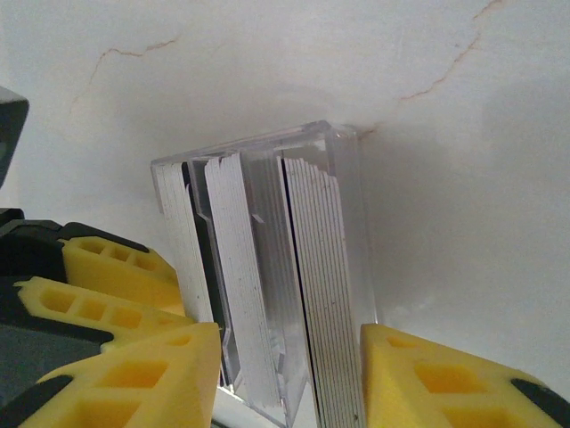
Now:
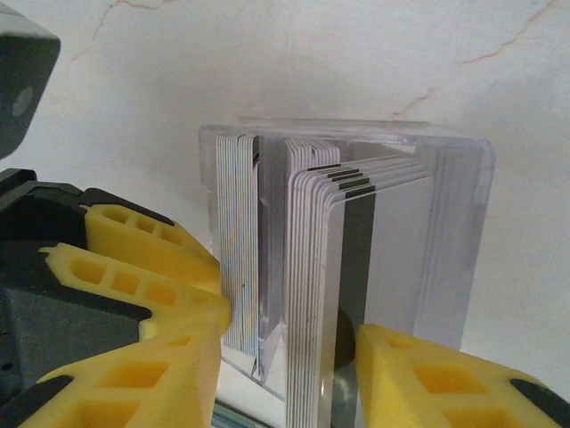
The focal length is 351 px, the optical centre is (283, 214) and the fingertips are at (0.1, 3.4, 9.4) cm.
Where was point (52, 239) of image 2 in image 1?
[28, 273]
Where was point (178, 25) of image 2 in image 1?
[160, 68]
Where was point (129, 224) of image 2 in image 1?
[104, 254]
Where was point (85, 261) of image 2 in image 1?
[56, 292]
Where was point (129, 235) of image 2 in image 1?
[103, 265]
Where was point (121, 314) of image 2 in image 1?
[84, 339]
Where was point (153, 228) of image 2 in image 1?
[127, 256]
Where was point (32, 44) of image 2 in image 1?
[3, 107]
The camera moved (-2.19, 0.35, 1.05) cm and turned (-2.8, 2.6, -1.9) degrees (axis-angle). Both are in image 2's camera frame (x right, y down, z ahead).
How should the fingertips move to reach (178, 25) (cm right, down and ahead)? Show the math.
In image 1: (160, 68)
Lens distortion: small
Corrected for the turn = (160, 68) rotated by (2.8, -2.6, 1.9) degrees = (144, 40)
Shift in x = 144 - 178 = -34 px
Pixels from centre = 144 - 283 = -139 px
Depth = (focal length * move right - pixels from centre * move ahead) / shift = (351 * (-2.19) - (-139) * 1.05) / (-34) = (-768.69 - (-145.95)) / (-34) = -622.74 / (-34) = 18.3 cm
Right of the camera = (x - centre x) * depth / focal length = (178 - 283) * 18.3 / 351 = -5.5 cm
Down from the camera = (y - centre y) * depth / focal length = (25 - 214) * 18.3 / 351 = -9.9 cm
From the fingertips = (right, down, depth) - fingertips = (-5.5, -9.9, 18.3) - (0.1, 3.4, 9.4) = (-5.6, -13.3, 8.9) cm
Between the fingers? no
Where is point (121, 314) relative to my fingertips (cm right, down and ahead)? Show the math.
In image 1: (84, 339)
Lens distortion: small
Corrected for the turn = (84, 339) rotated by (2.8, -2.6, 1.9) degrees = (62, 316)
Shift in x = 62 - 121 = -59 px
Pixels from centre = 62 - 283 = -221 px
Depth = (focal length * move right - pixels from centre * move ahead) / shift = (351 * (-2.19) - (-221) * 1.05) / (-59) = (-768.69 - (-232.05)) / (-59) = -536.64 / (-59) = 9.1 cm
Right of the camera = (x - centre x) * depth / focal length = (121 - 283) * 9.1 / 351 = -4.2 cm
Down from the camera = (y - centre y) * depth / focal length = (314 - 214) * 9.1 / 351 = 2.6 cm
From the fingertips = (right, down, depth) - fingertips = (-4.2, 2.6, 9.1) - (0.1, 3.4, 9.4) = (-4.3, -0.8, -0.3) cm
Between the fingers? maybe
